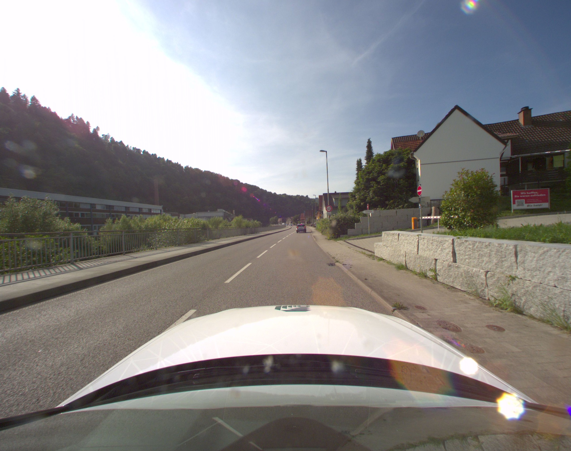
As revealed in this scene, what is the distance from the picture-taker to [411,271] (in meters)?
5.92

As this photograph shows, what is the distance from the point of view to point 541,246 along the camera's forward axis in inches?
115

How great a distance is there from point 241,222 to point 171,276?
26.3m

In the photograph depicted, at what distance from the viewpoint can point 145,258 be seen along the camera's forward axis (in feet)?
29.7

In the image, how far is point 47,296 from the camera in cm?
475

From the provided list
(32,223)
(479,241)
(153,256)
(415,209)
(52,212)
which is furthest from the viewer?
(52,212)

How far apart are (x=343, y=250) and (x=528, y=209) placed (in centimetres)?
1387

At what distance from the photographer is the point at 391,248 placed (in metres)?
7.25

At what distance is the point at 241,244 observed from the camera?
1808cm

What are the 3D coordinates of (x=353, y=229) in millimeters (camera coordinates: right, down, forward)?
(5438, 425, 18302)

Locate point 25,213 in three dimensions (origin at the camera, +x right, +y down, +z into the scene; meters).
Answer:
(-30.89, -1.18, 25.04)

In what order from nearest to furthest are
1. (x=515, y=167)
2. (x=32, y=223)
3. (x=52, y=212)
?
(x=515, y=167), (x=32, y=223), (x=52, y=212)

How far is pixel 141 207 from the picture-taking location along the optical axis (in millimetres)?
77852

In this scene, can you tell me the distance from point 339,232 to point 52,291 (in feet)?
56.3

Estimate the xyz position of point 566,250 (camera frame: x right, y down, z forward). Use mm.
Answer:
(3450, 325, 2666)

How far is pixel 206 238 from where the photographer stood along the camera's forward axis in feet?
65.2

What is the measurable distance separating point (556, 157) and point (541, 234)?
23557mm

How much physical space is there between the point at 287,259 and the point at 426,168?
15.7 metres

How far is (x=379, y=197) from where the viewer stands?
19.7m

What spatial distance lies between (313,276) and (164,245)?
1412 cm

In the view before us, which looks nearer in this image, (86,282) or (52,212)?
(86,282)

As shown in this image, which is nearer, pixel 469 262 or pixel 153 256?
pixel 469 262

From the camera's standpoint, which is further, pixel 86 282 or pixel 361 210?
pixel 361 210
